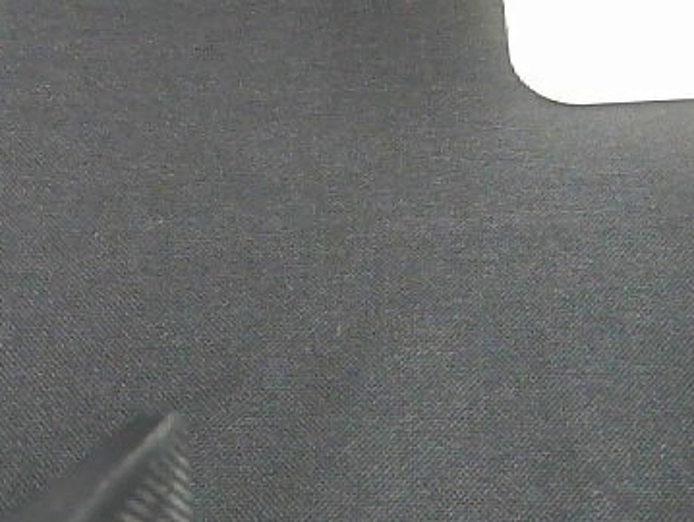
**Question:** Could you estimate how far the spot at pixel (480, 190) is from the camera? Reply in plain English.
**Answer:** That's 42.1 centimetres.

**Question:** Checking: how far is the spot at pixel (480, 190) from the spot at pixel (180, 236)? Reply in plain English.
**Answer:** Somewhere around 13.0 centimetres.

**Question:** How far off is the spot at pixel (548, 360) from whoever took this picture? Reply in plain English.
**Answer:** It's about 37.5 centimetres away.

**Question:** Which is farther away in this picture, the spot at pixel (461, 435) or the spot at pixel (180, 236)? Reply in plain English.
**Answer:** The spot at pixel (180, 236) is farther.

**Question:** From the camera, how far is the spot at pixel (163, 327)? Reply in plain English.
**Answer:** The depth is 39.7 centimetres.

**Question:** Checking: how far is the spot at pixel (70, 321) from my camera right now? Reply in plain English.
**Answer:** Looks like 40.2 centimetres.

